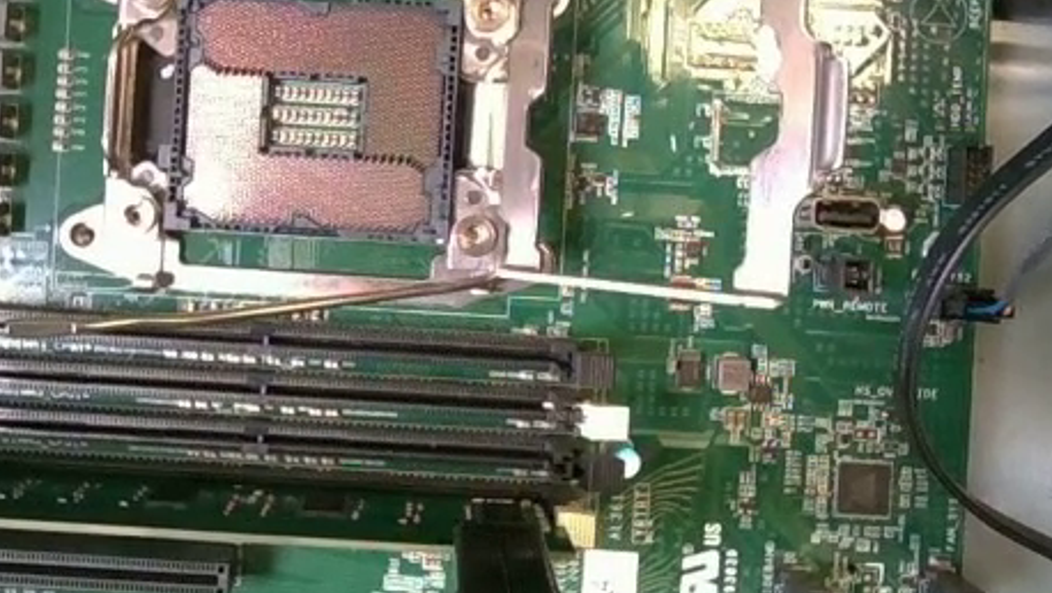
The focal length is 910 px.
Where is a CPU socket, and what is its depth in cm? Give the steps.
Pixel: (308, 113)
Edges: (174, 107), (453, 122)
Span in pixels = √((453 - 174)² + (122 - 107)²) = 279 px
Actual span ≈ 5.9 cm
Depth = focal length × actual span / span in pixels = 910 × 5.9 / 279 = 19.2 cm
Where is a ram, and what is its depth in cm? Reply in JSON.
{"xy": [219, 504], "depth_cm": 17.1}
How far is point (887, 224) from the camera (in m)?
0.181
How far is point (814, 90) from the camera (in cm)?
13.8
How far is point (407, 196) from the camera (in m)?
0.189
